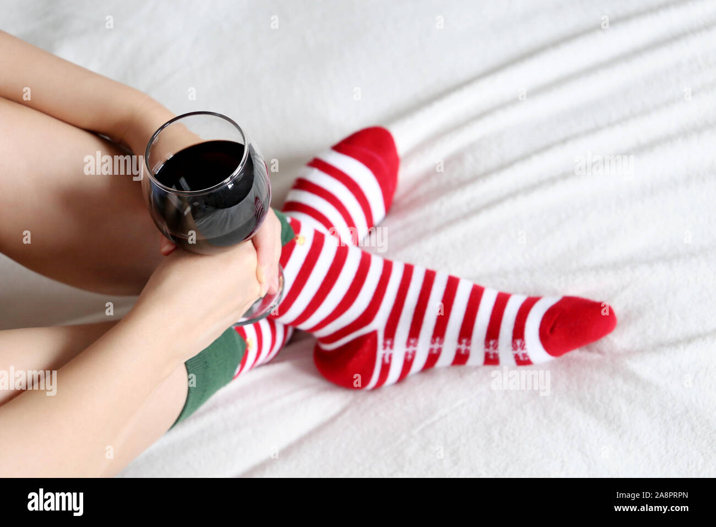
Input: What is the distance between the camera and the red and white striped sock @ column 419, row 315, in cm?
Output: approximately 80.0 centimeters
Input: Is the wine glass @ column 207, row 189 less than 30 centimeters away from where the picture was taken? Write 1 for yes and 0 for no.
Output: 0
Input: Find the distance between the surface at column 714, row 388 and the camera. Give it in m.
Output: approximately 0.699 meters
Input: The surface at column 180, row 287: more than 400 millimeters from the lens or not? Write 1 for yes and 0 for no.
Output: 1
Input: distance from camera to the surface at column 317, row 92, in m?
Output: approximately 0.900 meters
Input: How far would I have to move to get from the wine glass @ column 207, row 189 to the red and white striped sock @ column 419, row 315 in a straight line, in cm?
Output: approximately 29.9 centimeters
